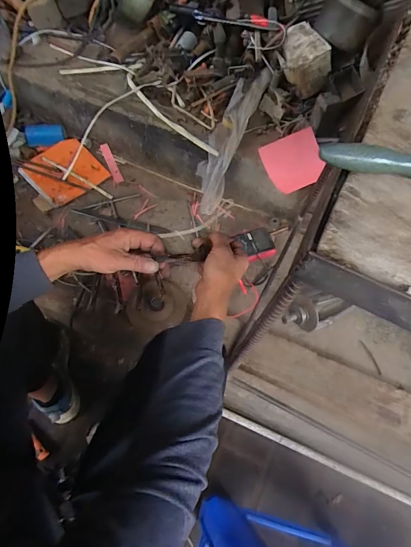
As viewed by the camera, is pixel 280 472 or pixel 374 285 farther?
pixel 280 472

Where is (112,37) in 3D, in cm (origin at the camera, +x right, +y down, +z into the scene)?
(-31.8, -81.0, 117.6)

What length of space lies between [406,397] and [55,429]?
34.07 inches

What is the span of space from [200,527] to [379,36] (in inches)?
50.22

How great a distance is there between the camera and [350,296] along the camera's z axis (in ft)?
0.892

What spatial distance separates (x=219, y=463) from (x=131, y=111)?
3.353ft

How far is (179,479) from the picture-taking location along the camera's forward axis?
0.335 metres

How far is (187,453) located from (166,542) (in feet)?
0.279

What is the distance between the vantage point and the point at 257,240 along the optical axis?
0.979 meters

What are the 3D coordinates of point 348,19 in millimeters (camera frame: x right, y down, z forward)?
(378, -671, 906)

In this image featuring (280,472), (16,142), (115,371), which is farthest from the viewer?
(16,142)

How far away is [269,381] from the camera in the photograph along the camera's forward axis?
801 millimetres

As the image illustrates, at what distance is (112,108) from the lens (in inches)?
40.53

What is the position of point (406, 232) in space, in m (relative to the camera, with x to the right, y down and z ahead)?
(0.159, -0.033, 0.272)

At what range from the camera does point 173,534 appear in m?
0.295

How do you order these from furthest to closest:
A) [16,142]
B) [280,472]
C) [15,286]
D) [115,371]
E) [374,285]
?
[16,142] → [115,371] → [280,472] → [15,286] → [374,285]

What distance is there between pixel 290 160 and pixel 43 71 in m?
0.835

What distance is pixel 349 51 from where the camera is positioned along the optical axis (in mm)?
946

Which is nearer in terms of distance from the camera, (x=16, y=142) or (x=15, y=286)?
(x=15, y=286)

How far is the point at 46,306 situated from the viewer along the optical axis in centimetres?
92.8

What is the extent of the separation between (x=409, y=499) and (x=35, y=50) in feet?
5.776

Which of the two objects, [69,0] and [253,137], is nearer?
[253,137]

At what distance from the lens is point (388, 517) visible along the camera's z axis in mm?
875
